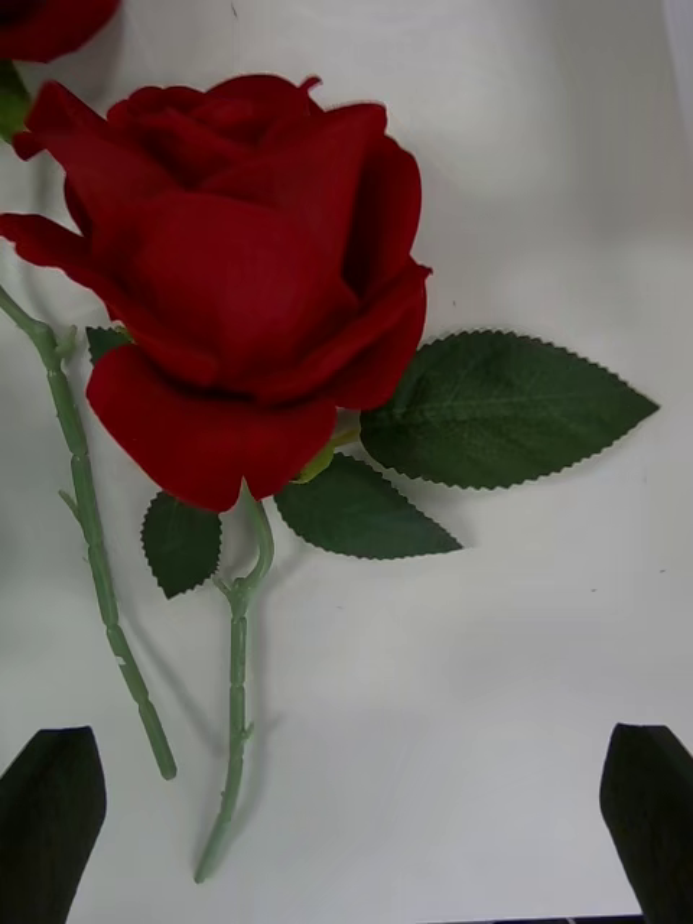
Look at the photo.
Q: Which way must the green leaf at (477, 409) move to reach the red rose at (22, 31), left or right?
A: left
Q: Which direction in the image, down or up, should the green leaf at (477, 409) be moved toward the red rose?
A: up
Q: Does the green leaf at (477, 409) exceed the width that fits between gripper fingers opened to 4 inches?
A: No
